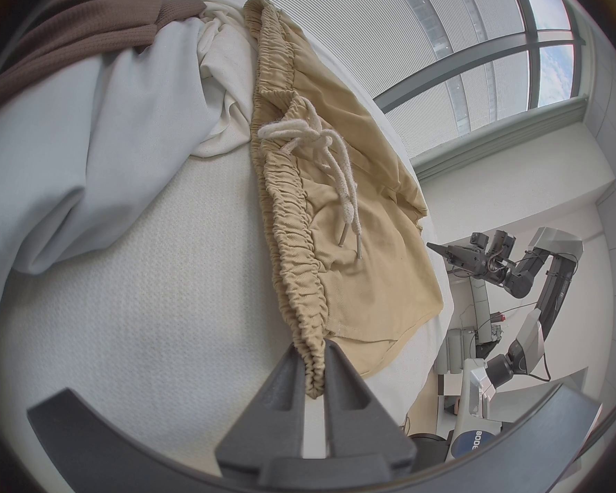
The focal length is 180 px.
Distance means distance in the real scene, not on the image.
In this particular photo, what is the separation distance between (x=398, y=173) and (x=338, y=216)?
123 mm

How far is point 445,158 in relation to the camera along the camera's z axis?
4.630ft

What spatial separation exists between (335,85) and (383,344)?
0.229 meters

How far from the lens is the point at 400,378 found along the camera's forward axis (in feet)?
0.590

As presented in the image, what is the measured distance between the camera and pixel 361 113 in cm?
13.6

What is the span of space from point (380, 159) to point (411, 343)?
9.92 inches

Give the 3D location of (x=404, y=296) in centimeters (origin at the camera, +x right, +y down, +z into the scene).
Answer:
(11.8, 6.1, 19.7)

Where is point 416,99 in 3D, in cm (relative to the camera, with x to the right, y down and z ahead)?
(82.1, -112.2, 98.5)

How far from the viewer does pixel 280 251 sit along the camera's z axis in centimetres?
8.5

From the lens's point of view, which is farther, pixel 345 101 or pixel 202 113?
pixel 345 101

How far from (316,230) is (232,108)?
9.8 cm

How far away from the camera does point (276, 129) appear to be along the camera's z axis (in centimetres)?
9.5

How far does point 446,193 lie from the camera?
5.317 feet

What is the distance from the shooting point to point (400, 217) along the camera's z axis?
0.763ft

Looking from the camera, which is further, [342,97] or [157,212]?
[342,97]

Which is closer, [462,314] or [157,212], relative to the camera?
[157,212]

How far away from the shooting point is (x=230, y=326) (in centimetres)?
7.5

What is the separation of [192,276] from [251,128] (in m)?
0.103

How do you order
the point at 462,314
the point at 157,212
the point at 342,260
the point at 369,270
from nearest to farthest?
the point at 157,212, the point at 342,260, the point at 369,270, the point at 462,314

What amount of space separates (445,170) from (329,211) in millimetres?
2203

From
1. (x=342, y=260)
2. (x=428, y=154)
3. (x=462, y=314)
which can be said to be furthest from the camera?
(x=462, y=314)

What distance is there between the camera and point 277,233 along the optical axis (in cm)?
8.7

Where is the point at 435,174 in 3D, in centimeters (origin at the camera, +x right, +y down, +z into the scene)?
(139.9, -79.3, 162.8)
